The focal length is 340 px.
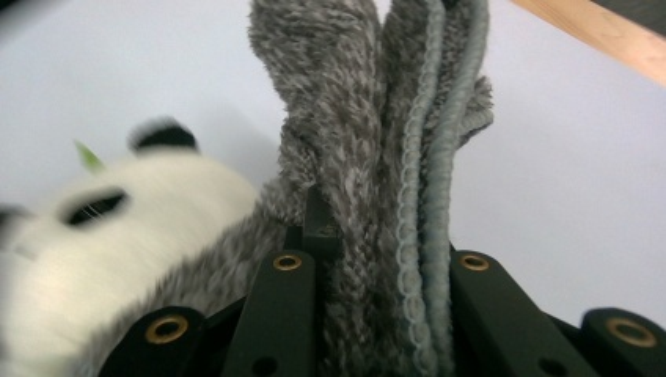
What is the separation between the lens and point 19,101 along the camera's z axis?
27.2 cm

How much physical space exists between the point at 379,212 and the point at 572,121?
0.233 m

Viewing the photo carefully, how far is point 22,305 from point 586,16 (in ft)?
1.363

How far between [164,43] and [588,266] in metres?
0.350

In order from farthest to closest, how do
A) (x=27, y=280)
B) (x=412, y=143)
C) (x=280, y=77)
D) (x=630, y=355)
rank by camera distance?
(x=27, y=280) > (x=280, y=77) > (x=412, y=143) > (x=630, y=355)

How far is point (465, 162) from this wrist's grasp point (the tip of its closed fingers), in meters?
0.149

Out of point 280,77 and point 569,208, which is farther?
point 569,208

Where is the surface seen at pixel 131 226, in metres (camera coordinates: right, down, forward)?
(-0.067, 0.013, 0.112)

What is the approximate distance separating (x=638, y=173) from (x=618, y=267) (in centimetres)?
6.8

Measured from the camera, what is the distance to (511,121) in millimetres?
242

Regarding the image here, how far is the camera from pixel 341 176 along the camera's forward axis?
0.082 m

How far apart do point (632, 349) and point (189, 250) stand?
0.108 m

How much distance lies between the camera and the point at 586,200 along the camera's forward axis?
0.221 m

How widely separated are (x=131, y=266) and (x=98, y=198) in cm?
4.6

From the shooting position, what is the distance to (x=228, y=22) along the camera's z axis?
285mm

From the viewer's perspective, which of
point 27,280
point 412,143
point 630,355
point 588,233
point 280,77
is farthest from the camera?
point 588,233

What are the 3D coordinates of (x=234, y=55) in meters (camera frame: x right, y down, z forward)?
(-0.078, -0.106, 0.273)

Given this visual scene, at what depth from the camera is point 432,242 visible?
2.74 inches

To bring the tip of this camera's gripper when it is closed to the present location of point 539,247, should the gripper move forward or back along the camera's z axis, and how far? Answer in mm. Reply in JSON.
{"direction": "forward", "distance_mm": 101}

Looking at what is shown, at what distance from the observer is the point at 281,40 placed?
0.317 feet

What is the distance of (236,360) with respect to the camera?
0.156 ft

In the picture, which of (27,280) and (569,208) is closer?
(27,280)

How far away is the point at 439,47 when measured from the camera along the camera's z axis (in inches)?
3.20

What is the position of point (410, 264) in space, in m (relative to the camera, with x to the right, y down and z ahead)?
(0.016, 0.015, 0.068)

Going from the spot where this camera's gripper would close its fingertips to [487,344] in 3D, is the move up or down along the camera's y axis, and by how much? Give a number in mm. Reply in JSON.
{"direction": "down", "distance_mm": 18}

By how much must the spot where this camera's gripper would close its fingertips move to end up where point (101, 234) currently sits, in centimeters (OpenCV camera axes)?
(-9.3, 1.1, 1.2)

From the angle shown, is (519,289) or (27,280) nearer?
(519,289)
